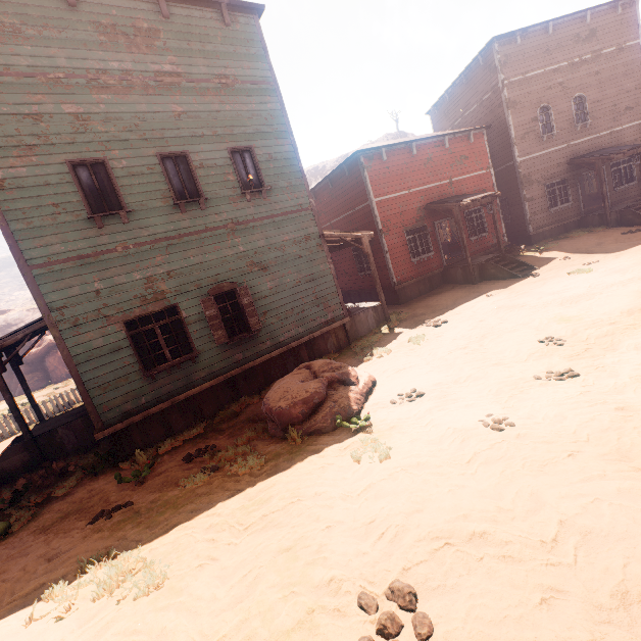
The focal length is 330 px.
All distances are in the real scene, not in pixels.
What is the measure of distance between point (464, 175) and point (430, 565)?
1821 centimetres

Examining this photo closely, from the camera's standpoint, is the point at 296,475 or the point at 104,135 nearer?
the point at 296,475

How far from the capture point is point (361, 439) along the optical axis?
5338mm

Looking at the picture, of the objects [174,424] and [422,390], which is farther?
[174,424]

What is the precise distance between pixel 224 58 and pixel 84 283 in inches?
298

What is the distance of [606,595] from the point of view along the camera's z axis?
82.7 inches

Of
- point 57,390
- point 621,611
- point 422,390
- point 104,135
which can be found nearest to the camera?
point 621,611

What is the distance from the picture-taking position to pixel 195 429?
860 centimetres

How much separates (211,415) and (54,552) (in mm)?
4748

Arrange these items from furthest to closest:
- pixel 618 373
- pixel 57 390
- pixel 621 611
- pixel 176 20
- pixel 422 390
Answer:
1. pixel 57 390
2. pixel 176 20
3. pixel 422 390
4. pixel 618 373
5. pixel 621 611

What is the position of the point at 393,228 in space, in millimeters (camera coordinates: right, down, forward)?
(3380, -4296, 15161)

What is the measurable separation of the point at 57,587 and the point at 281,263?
8.56 metres

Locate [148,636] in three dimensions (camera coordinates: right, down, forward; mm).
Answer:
(-1467, 2691, 2774)

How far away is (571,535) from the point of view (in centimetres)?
264

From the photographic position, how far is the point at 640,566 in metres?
2.20

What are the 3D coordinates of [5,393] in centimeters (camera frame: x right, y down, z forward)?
(-865, 200, 894)

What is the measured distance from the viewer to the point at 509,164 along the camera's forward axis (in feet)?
60.9

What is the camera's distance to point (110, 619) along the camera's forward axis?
3.06 meters

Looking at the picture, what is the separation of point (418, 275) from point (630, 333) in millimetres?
9658

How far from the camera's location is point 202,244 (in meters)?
9.15

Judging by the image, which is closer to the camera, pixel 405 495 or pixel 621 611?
pixel 621 611

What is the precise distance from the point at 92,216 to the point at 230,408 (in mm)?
5832

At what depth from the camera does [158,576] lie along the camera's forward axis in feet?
11.3
